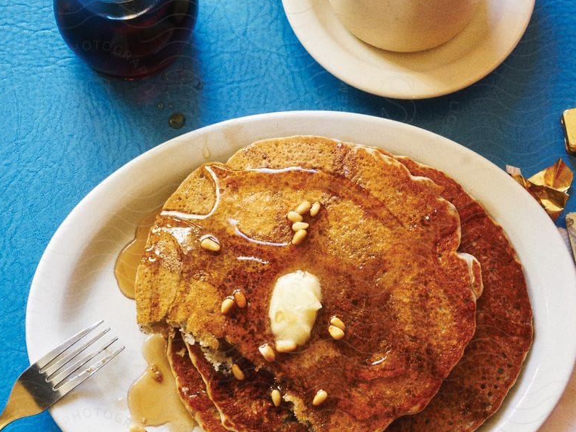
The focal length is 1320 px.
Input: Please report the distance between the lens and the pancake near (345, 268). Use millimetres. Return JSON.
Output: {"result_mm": 684}
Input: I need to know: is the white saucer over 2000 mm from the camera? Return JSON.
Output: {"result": false}
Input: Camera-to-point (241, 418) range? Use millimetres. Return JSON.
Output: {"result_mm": 676}
